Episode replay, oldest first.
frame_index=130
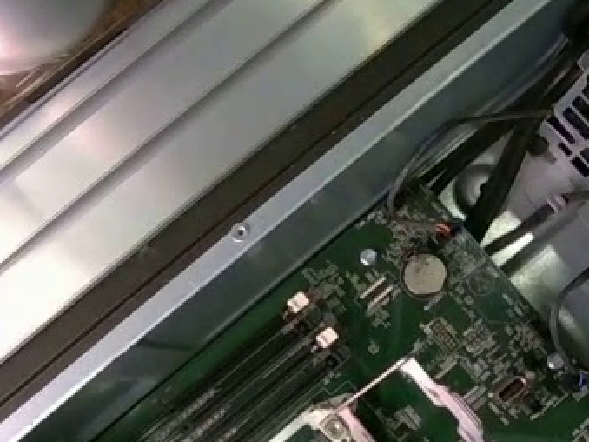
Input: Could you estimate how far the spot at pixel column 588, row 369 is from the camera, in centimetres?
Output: I'd say 28.1cm.
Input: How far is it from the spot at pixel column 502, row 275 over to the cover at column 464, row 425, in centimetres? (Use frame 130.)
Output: That's roughly 7.3cm.
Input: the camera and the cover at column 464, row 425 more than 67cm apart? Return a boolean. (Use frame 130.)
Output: false
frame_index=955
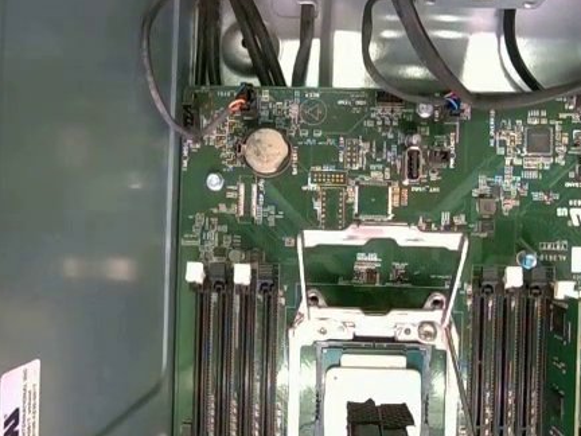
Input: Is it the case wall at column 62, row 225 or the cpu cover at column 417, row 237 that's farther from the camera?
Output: The more distant is the cpu cover.
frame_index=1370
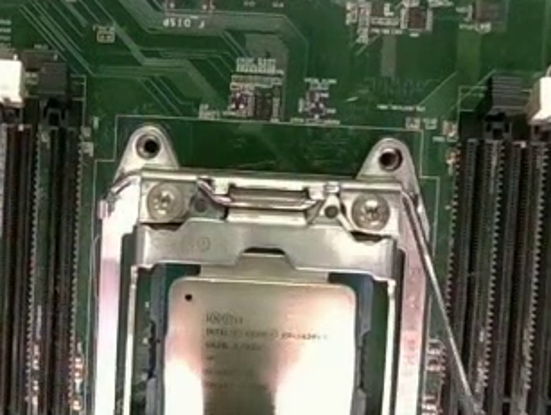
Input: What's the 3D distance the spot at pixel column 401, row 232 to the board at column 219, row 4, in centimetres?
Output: Roughly 6.7cm in a straight line.
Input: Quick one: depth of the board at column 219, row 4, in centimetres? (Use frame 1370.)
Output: The board at column 219, row 4 sits about 16.2cm away.
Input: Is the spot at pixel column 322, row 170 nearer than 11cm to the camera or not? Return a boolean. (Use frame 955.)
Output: false
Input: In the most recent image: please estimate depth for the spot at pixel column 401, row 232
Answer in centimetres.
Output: About 16.6cm from the camera.
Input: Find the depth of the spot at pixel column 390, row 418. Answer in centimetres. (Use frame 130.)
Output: 31.3cm, roughly.
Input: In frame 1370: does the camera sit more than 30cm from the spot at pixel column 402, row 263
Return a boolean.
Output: false
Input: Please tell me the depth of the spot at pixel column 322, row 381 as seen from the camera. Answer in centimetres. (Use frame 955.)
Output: About 23.5cm.
